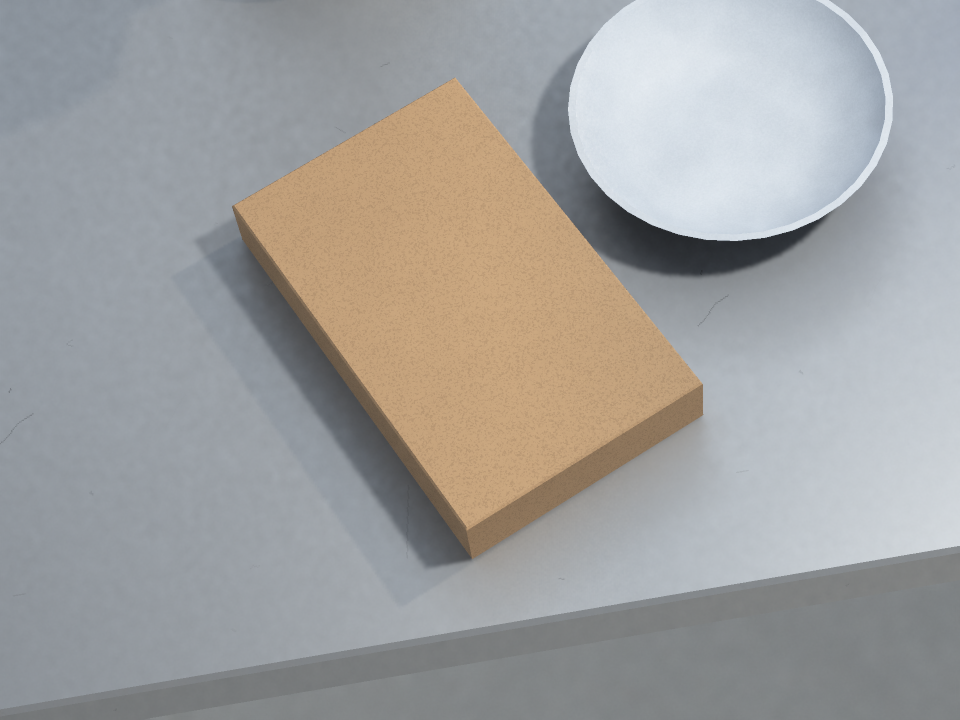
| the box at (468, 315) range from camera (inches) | 38 |
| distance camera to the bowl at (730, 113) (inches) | 41 |
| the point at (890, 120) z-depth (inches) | 40 |
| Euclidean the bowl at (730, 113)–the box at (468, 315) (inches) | 6 |
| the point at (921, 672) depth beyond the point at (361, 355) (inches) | 30 |
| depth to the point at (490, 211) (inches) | 39 |
